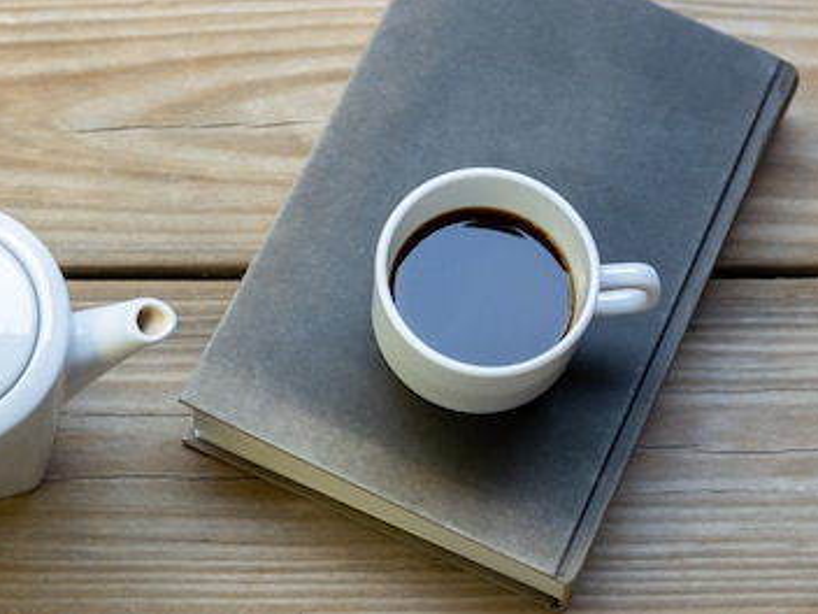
Range to the point at (310, 194)? Measure in centimetres. -> 98.6
Find the distance between the hardcover book and the camera. Measure in centimetres. -> 99.6
How far away from the viewer does the black coffee in cup at (484, 287) sit? Measure in centimetres. -> 93.8
Work out how far the cup rim is from the camera's viewpoint. Measure in centimetres. -> 91.1
